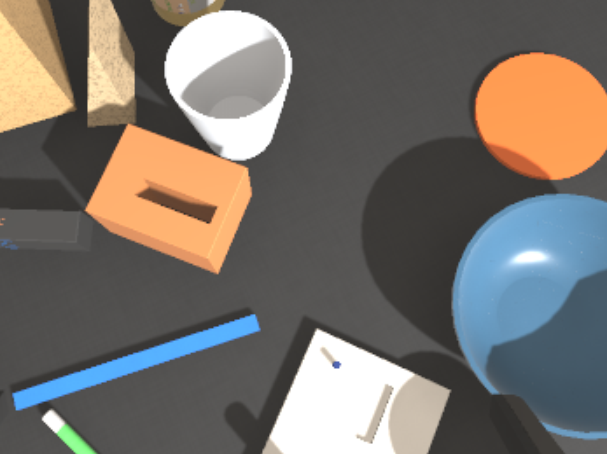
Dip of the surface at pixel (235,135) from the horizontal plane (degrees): 83
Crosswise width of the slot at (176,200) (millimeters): 11
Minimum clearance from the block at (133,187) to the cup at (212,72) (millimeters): 10
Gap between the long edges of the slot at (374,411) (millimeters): 10
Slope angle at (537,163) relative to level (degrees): 0
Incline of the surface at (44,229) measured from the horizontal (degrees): 0
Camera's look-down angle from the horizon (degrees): 76
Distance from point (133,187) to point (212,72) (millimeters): 91
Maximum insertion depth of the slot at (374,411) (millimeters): 4
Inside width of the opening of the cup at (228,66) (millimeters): 62
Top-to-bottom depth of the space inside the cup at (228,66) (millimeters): 75
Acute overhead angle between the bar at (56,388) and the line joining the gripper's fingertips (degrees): 18
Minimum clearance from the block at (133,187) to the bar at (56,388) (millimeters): 31
